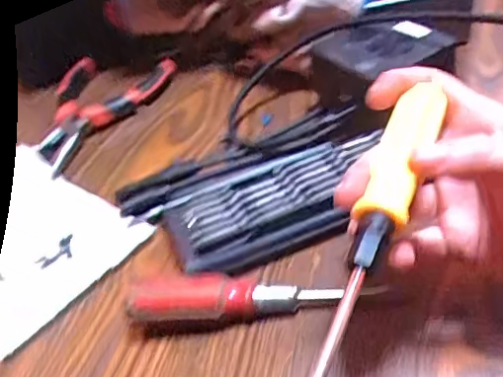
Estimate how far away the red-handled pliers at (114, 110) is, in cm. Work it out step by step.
Edges: (44, 159), (170, 58)
True size across the line of sight ≈ 12.9 cm
Size in pixels = √((170 − 44)² + (159 − 58)²) = 161 px
Focal length ≈ 550 px
Distance = focal length × true size / size in pixels = 550 × 12.9 / 161 = 44.1 cm
